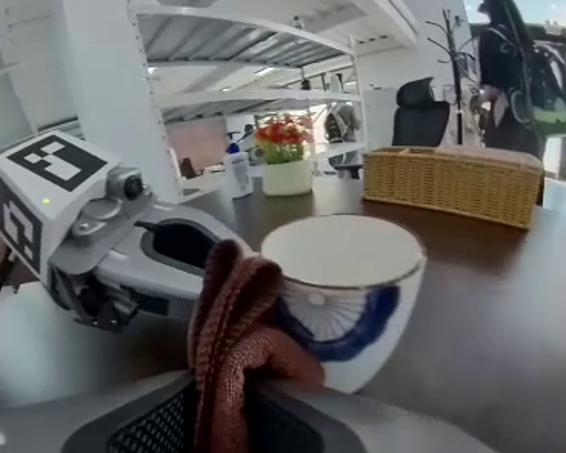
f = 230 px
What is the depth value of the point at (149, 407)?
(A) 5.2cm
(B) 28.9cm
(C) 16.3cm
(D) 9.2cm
(A) 5.2cm
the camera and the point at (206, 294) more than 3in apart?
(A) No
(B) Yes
(B) Yes
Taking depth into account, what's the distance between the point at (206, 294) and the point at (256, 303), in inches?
0.9in
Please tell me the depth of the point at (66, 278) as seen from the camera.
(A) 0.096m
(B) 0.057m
(A) 0.096m
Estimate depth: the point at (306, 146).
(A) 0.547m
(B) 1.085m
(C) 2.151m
(A) 0.547m
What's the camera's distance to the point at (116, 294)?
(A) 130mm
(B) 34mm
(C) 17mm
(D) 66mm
(A) 130mm
